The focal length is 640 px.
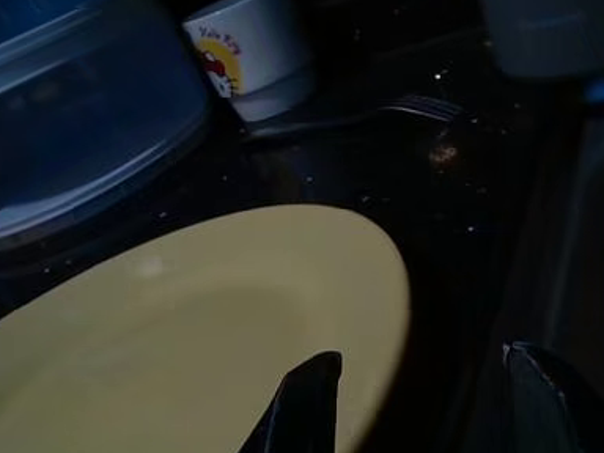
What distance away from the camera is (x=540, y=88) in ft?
1.128

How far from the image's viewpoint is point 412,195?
0.298 meters

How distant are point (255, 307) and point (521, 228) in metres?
0.109

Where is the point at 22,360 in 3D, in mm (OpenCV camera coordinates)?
(-121, 59, 288)

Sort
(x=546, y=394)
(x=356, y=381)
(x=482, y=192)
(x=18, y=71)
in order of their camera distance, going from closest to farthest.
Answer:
(x=546, y=394) → (x=356, y=381) → (x=482, y=192) → (x=18, y=71)

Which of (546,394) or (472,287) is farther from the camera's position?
(472,287)

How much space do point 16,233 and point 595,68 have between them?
407mm

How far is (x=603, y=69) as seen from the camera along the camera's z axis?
0.318 metres

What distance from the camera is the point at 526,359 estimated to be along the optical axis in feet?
0.319

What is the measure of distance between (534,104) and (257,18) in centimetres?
21.5

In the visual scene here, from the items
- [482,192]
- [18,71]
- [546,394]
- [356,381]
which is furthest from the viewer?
[18,71]

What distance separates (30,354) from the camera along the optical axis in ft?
0.952

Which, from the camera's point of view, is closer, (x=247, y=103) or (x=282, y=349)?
(x=282, y=349)

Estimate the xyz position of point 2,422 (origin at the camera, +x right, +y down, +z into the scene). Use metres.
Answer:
(-0.119, 0.079, 0.263)

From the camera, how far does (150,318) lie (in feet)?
0.924

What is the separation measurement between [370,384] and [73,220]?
376 mm

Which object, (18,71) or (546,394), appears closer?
(546,394)

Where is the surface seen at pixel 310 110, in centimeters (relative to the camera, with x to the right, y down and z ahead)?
(0.7, -8.1, 45.8)

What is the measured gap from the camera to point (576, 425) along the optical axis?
77 millimetres

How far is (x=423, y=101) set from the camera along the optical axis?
1.263 feet

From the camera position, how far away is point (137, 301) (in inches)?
11.63

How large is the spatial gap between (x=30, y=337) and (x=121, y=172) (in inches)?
8.25

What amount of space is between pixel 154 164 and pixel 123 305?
22.0 centimetres
